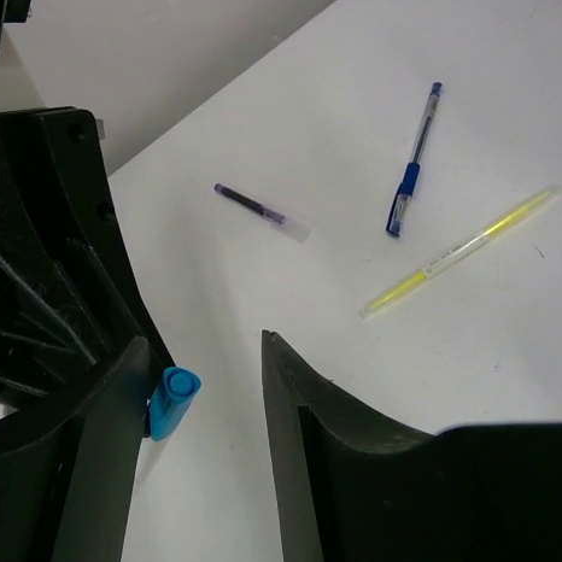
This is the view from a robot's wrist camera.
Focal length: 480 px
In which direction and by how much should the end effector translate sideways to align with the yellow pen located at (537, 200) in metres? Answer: Right by 0.219 m
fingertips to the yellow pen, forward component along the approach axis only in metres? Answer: 0.165 m
